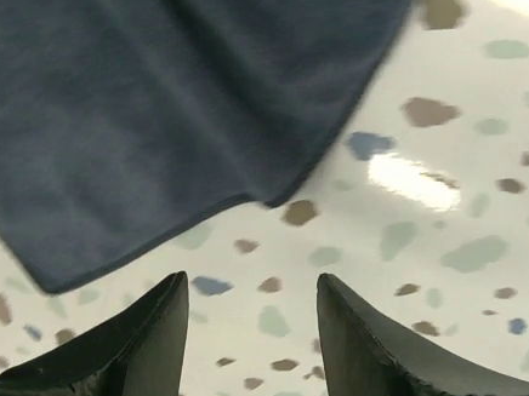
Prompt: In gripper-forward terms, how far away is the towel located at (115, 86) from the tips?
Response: 0.090 m

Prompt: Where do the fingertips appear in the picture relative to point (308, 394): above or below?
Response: above

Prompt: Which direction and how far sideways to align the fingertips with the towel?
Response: left 0.057 m

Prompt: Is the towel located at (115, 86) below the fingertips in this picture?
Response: no

